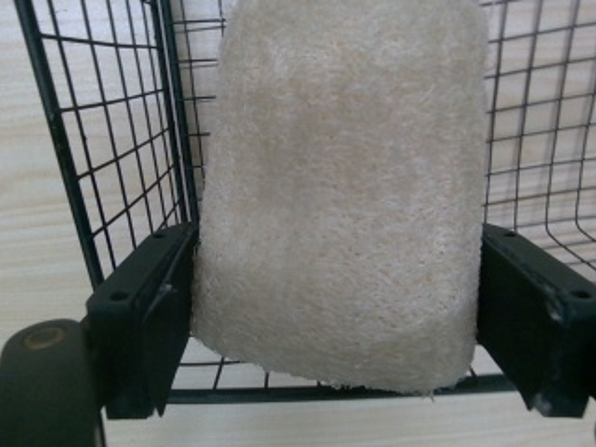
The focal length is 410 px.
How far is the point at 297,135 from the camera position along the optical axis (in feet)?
0.228

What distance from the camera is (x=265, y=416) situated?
0.693 ft

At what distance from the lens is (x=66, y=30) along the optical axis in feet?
0.469

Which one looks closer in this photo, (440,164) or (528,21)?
(440,164)

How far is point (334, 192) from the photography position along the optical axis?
70 millimetres

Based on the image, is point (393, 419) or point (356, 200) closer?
point (356, 200)

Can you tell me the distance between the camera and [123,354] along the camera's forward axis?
6.6 centimetres

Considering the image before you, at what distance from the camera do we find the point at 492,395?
21.2cm

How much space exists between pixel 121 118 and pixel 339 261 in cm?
12.2

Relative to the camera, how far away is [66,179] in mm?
79

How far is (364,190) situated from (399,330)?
2.6 centimetres

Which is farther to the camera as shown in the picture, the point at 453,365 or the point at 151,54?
the point at 151,54

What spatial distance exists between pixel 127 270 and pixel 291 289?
0.031 m

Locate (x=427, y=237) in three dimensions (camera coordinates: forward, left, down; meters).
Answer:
(0.072, -0.023, 0.002)

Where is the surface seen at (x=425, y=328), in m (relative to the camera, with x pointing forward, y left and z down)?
(0.073, -0.023, 0.019)

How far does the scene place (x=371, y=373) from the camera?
0.241 ft

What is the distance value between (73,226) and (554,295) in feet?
0.564

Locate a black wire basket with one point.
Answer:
(108, 140)
